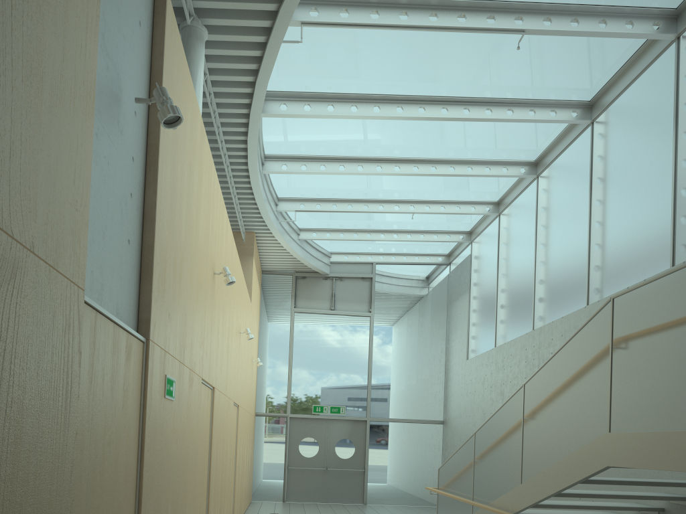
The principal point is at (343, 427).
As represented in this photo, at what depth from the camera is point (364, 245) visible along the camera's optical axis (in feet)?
44.6

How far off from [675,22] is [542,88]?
1586mm

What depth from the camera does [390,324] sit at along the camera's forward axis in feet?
47.0

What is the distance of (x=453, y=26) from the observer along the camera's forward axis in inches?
226

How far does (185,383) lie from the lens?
174 inches

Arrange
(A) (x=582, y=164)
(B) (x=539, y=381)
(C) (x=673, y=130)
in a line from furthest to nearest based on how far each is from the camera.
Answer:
(A) (x=582, y=164) > (C) (x=673, y=130) > (B) (x=539, y=381)

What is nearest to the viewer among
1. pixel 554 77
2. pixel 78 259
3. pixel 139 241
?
pixel 78 259

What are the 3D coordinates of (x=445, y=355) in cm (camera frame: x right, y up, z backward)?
(260, 181, -1441)

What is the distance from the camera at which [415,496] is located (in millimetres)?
14262

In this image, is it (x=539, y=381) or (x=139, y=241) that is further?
(x=539, y=381)

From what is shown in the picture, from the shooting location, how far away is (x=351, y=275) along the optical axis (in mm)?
14212

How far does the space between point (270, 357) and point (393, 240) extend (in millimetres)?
4024

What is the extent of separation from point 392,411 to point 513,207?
561cm

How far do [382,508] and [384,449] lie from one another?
5.37 ft

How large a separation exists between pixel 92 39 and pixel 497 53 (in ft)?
19.3

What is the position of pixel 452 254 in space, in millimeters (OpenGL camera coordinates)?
(2739, 4319, -14234)

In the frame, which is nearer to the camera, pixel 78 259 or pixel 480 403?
pixel 78 259

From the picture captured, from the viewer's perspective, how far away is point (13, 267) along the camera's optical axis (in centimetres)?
165

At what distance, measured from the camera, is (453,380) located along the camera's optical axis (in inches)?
536

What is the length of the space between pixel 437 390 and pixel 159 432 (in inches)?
449

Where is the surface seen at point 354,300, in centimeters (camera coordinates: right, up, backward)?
(29, 317, -1428)

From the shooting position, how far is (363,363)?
14221mm
